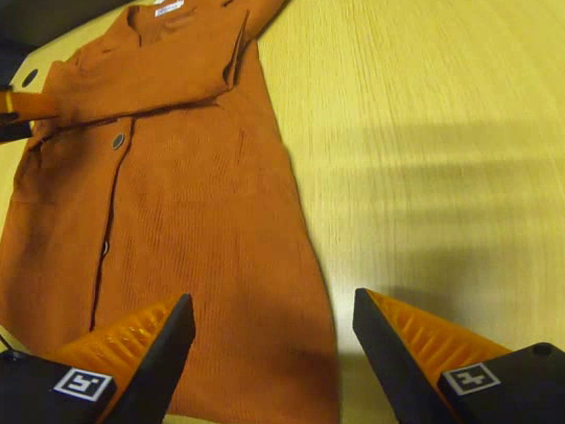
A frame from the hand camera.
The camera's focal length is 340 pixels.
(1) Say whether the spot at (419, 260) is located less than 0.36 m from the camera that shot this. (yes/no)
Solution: Yes.
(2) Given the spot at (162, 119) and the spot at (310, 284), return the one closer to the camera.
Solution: The spot at (310, 284).
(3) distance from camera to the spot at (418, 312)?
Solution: Approximately 0.126 m.
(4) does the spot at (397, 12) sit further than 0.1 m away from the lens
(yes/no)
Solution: Yes.
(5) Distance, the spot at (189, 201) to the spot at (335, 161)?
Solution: Approximately 0.126 m.
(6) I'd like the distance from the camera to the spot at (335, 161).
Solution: Approximately 0.255 m.
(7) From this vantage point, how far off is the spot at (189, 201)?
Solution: Approximately 0.276 m.
